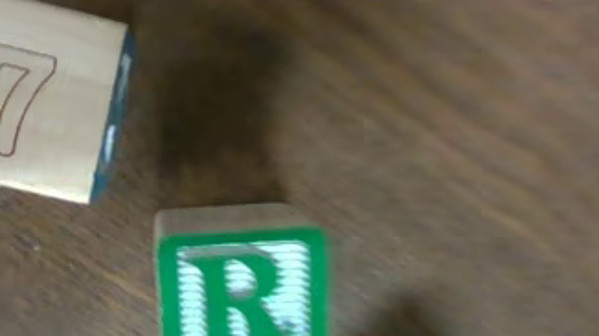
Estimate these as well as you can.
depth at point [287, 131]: 5.5 in
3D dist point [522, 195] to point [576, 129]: 0.8 in
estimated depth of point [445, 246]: 5.9 in
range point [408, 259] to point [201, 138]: 2.3 in
